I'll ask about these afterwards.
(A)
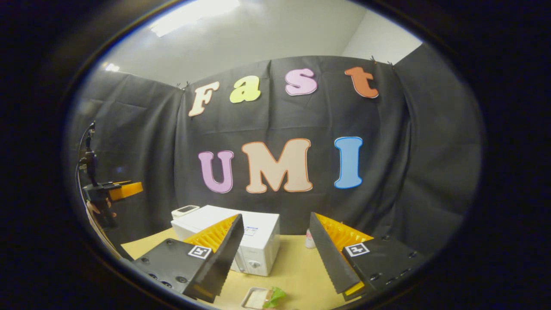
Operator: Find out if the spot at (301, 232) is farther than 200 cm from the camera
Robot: No
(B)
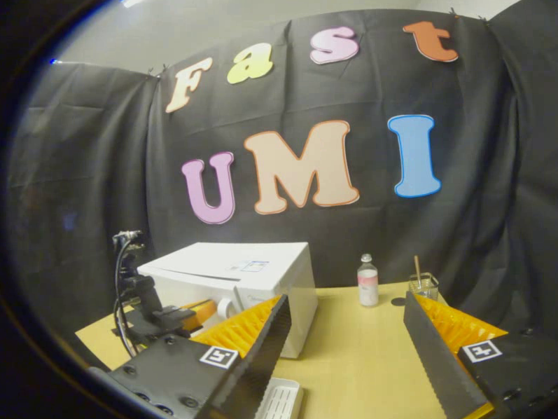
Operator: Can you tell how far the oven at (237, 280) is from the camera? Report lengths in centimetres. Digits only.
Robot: 42.6
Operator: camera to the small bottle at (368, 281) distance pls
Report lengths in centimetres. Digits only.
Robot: 56.4
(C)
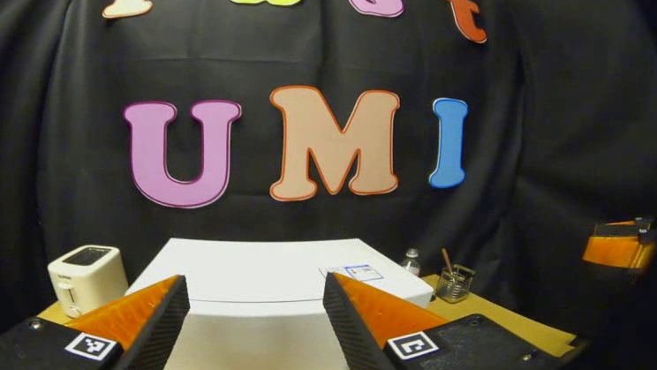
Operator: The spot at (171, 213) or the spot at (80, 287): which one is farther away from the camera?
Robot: spot at (171, 213)
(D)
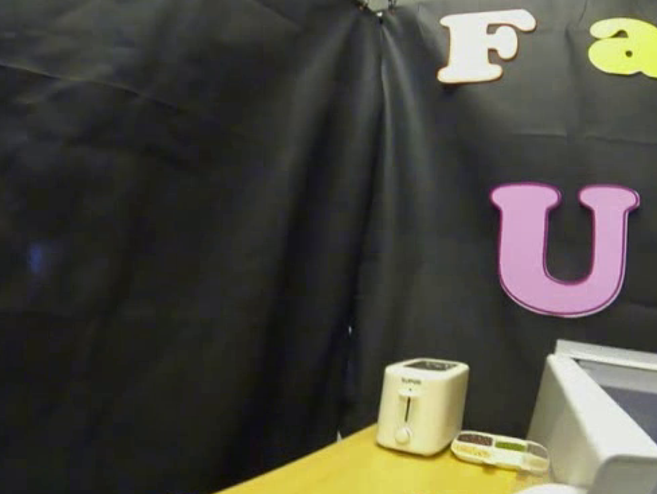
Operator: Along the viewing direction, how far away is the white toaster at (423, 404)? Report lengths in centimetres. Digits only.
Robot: 65.5
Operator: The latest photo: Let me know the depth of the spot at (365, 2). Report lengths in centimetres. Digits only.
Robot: 115.0
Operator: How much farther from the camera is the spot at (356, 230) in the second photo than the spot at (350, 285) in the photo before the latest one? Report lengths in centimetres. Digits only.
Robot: 55.2
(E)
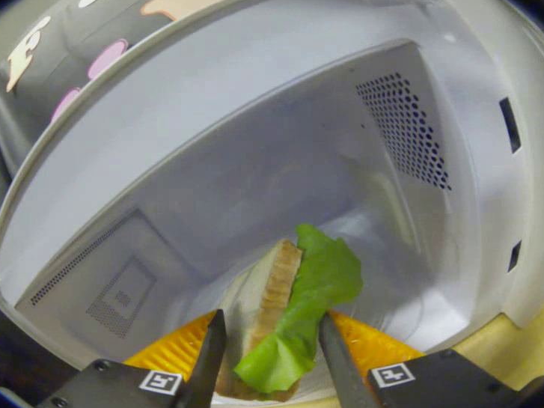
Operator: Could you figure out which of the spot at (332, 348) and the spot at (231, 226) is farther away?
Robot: spot at (231, 226)
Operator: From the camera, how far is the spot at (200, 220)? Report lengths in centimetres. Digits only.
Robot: 31.5
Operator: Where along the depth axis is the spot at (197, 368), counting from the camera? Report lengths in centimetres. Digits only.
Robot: 6.8
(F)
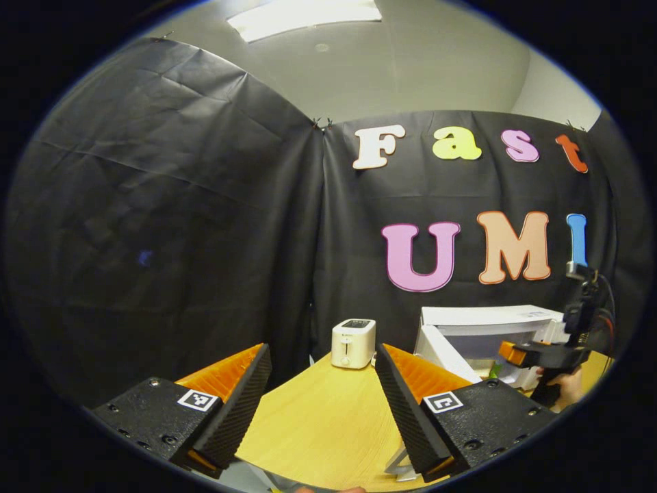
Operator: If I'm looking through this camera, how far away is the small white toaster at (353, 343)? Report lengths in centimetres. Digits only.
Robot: 62.1
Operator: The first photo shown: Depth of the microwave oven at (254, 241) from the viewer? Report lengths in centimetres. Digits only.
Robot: 37.0
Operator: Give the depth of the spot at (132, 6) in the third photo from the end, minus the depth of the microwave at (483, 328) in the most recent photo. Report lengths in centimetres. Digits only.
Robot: 17.7
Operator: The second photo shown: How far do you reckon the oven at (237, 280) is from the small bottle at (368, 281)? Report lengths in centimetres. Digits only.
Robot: 36.7
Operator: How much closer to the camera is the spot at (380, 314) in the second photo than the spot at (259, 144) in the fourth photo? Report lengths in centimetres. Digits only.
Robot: 23.6
